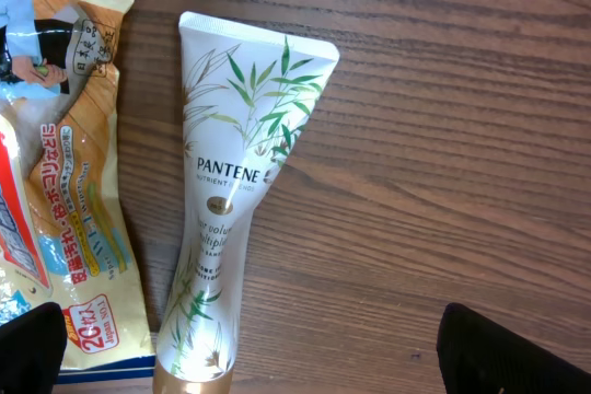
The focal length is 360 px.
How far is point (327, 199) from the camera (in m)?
0.22
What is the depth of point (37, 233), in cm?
16.1
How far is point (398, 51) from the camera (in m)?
0.20
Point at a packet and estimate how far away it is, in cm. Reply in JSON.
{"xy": [7, 74], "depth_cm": 13.9}
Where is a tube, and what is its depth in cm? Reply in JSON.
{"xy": [257, 70], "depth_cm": 16.4}
